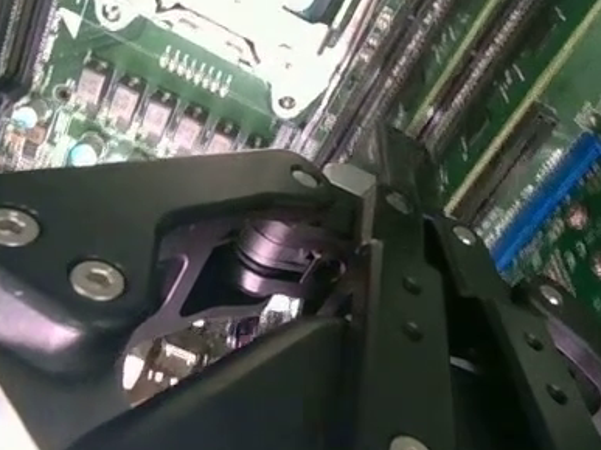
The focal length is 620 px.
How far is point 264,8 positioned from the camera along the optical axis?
16.5cm

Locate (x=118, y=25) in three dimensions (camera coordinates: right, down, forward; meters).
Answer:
(-0.052, -0.057, 0.178)

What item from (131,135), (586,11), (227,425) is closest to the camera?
(227,425)

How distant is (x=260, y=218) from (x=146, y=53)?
0.321ft

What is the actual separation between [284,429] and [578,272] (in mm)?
118

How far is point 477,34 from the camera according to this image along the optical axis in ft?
0.543

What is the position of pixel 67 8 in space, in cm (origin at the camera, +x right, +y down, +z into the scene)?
(-6.7, -6.2, 17.8)

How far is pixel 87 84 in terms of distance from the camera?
18.3 cm

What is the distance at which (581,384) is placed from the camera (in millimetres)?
107

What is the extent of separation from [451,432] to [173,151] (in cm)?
14.9

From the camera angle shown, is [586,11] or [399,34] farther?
[399,34]

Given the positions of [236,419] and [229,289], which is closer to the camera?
[236,419]

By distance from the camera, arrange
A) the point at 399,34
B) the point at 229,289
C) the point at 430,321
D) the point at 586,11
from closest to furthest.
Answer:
the point at 430,321
the point at 229,289
the point at 586,11
the point at 399,34

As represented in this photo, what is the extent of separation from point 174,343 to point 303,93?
10.5 cm

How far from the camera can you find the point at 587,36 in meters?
0.165

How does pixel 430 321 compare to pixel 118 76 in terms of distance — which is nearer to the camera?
pixel 430 321

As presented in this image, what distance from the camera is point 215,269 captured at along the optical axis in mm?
111

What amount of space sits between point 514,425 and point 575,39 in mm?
99

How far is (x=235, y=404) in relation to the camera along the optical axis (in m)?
0.071

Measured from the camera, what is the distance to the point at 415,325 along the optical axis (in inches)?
3.42

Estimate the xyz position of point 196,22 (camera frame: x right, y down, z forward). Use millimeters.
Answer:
(-29, -57, 172)

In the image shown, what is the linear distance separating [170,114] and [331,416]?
13.4 centimetres

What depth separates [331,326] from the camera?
8.9 cm
